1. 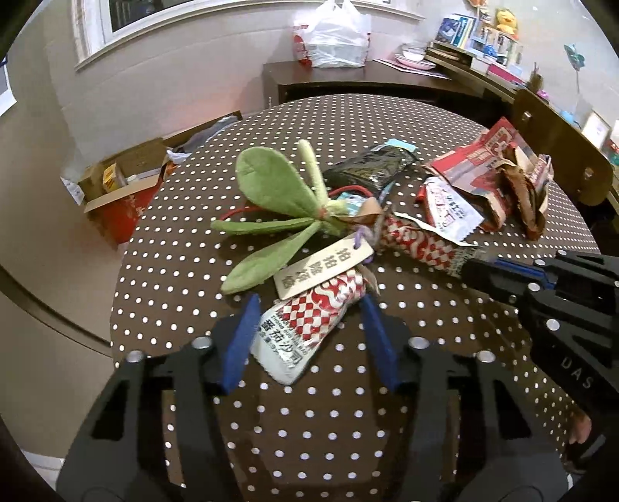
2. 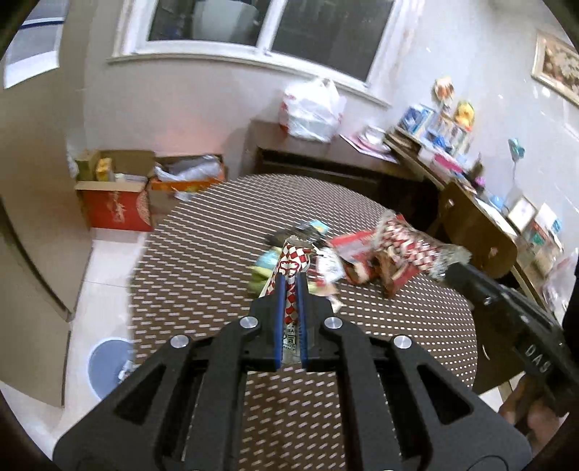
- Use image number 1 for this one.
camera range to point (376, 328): 3.6 inches.
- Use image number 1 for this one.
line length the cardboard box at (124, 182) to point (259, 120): 41.9 inches.
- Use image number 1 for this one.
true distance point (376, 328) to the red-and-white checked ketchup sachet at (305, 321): 1.5 inches.
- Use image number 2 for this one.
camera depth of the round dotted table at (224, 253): 11.3 inches.
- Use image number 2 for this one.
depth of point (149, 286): 8.4 inches.
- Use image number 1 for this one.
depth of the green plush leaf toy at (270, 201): 5.6 inches.
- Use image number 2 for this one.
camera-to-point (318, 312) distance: 3.3 inches.
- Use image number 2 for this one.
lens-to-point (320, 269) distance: 11.7 inches.
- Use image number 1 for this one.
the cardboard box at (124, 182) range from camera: 34.9 inches.
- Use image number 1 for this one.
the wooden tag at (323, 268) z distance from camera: 5.1 inches.
